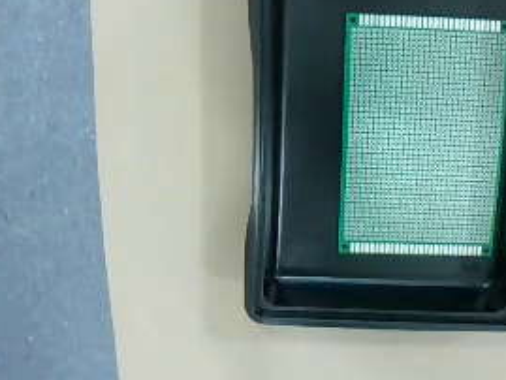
What is the real-world size of the BCB at its longest? 11.7 centimeters
Quick one: depth of the BCB? 31.8 centimeters
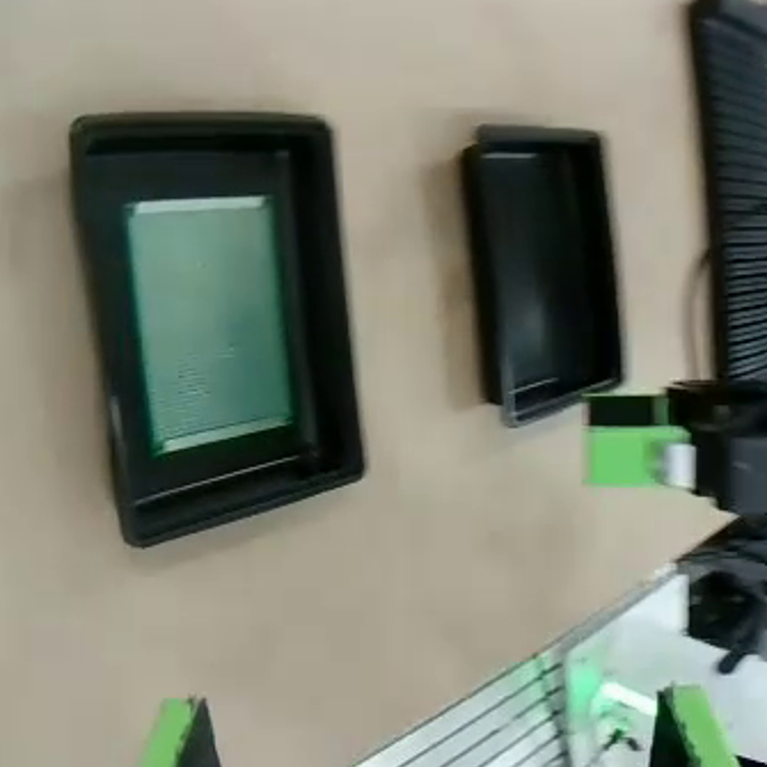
What is the real-world size of the bare tray at its longest? 19.7 centimeters
Quick one: depth of the bare tray? 57.5 centimeters
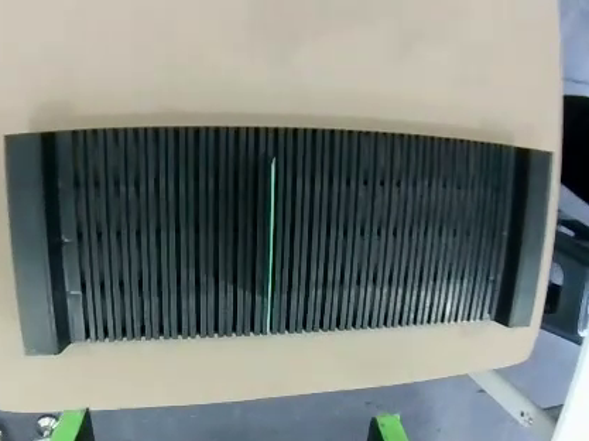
Quick one: depth of the rack? 40.2 centimeters
